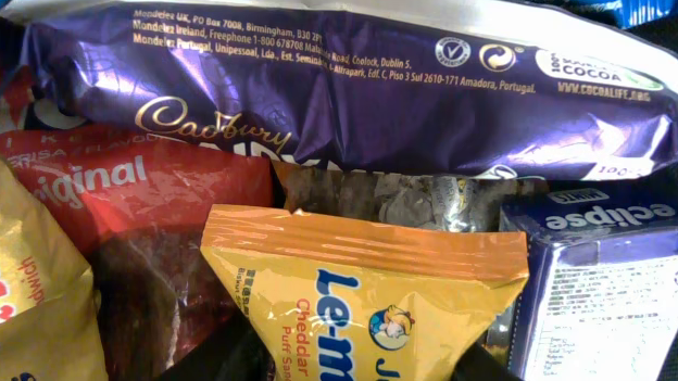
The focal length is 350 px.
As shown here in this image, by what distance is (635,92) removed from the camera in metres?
0.067

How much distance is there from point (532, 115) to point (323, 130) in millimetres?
43

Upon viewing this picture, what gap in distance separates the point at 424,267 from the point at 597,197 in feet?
0.163

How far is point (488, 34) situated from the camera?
0.071 meters

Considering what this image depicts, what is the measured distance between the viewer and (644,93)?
0.220ft

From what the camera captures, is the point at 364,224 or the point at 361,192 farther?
the point at 361,192

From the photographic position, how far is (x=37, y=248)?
0.063 metres

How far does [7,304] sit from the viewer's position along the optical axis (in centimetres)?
6.1

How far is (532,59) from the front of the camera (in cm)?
7.0

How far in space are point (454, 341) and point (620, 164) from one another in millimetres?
49

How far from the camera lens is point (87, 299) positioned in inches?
3.07

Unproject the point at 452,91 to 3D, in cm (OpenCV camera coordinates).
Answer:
(2.3, -2.0, 7.2)

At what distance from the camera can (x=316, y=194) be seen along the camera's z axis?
98 mm

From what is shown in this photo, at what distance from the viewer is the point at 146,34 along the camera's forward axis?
0.214 ft

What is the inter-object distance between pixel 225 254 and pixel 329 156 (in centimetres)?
3.0

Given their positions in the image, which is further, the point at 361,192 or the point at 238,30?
the point at 361,192

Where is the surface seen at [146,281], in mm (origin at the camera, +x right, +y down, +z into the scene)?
(-45, 21, 82)

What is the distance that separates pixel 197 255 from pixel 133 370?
0.040 meters

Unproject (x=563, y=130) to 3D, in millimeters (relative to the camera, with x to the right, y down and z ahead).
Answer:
(45, -12, 70)

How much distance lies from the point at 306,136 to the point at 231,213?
23mm
